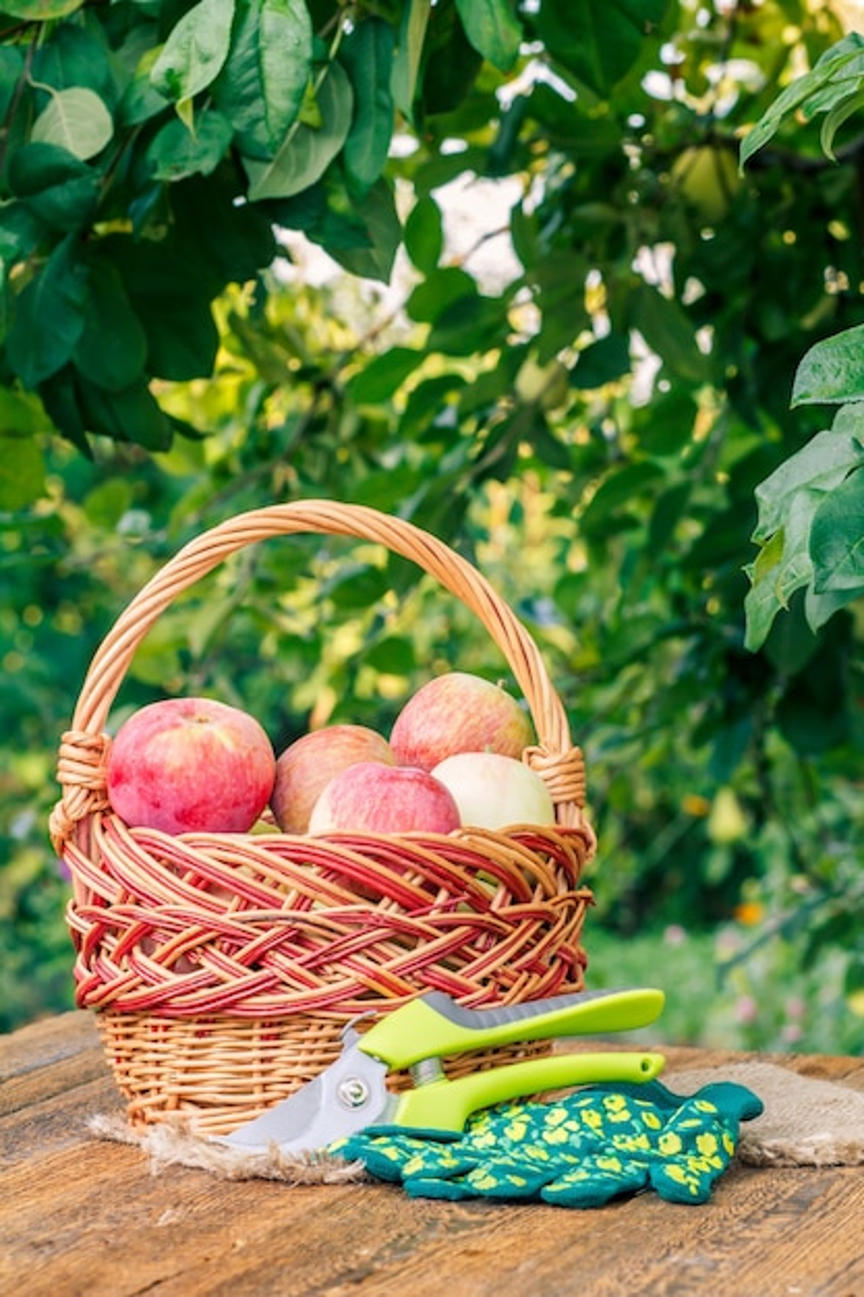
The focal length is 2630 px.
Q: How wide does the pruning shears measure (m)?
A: ~0.063 m
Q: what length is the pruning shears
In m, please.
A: ~0.208 m
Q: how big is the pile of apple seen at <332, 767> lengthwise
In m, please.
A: ~0.196 m
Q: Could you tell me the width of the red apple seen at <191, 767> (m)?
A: ~0.078 m
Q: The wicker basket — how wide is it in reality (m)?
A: ~0.253 m
